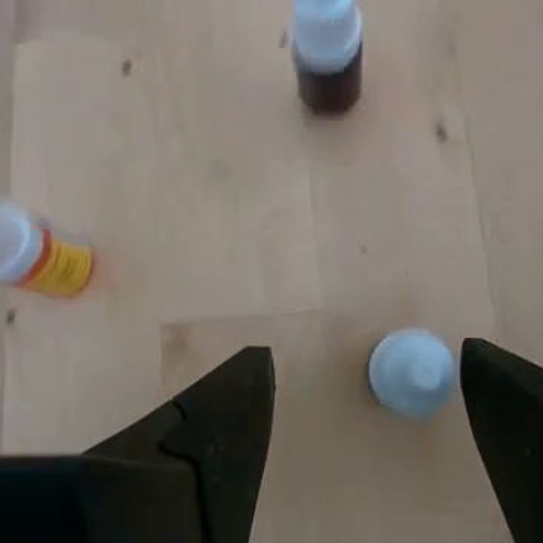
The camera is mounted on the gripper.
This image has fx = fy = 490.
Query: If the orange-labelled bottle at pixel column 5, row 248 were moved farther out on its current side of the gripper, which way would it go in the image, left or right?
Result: left
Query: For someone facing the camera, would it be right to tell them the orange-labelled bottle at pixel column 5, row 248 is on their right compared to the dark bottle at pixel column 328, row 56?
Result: yes
